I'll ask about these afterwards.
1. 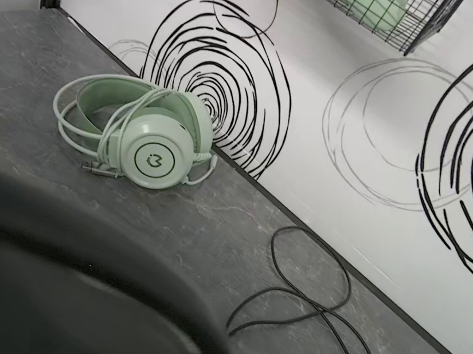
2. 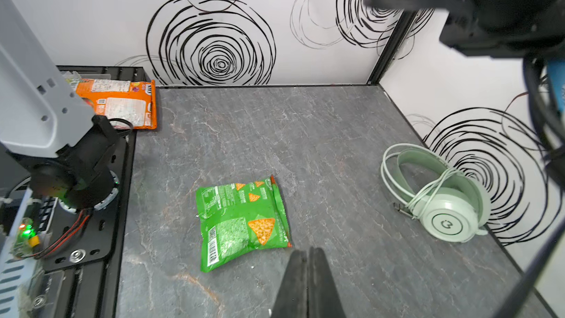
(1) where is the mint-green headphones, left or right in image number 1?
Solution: left
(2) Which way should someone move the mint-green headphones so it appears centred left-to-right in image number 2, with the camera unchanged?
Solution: left
